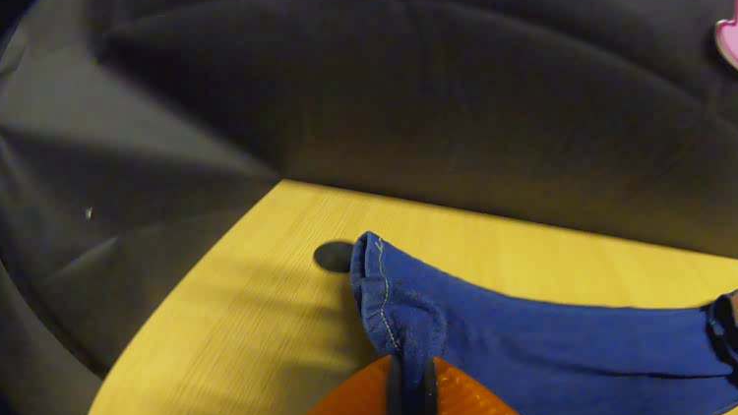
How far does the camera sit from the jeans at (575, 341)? ~0.203 m
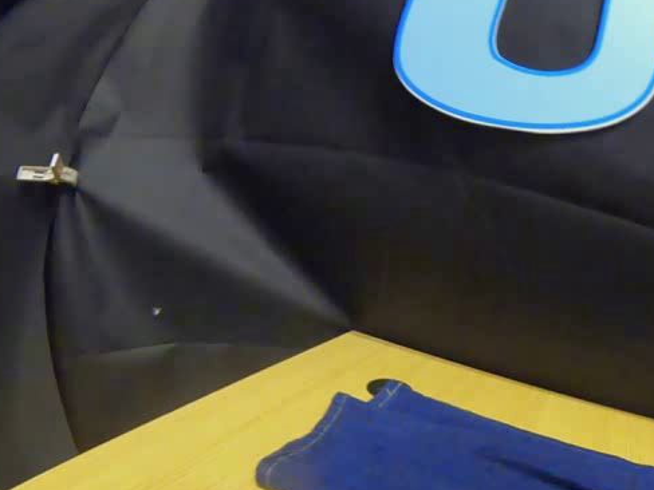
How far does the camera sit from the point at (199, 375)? ~0.593 m
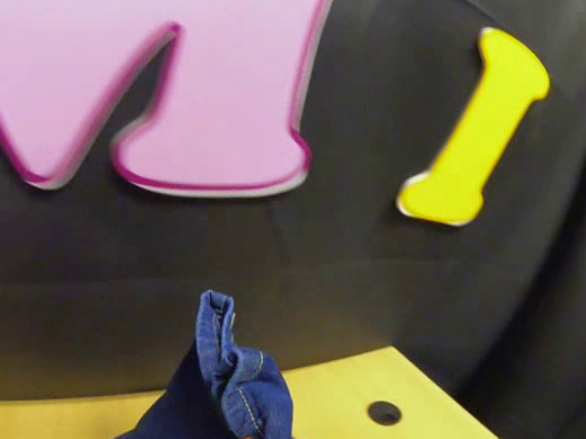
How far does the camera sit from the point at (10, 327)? ~0.239 m
